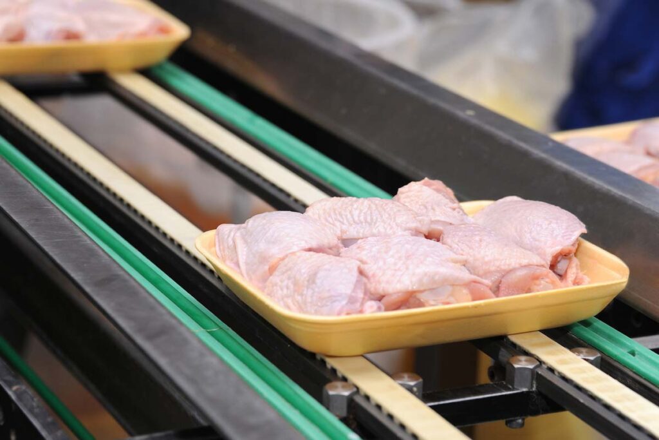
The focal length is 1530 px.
(1) How much does the yellow foam tray at (436, 317) measure along its longest side in centimetres? Answer in JSON.
Solution: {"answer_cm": 27.1}
(2) How wide does the metal bolt at (338, 397) measure in centimetres? Answer in JSON.
Solution: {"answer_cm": 2.4}
(3) Estimate the camera's range to the metal bolt at (338, 397). In centimetres, please. Answer in JSON.
Solution: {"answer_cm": 107.5}
(4) Please report the distance between the lens and the yellow foam tray at (436, 317). In centimetres, please. Answer in JSON.
Solution: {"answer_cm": 109.6}
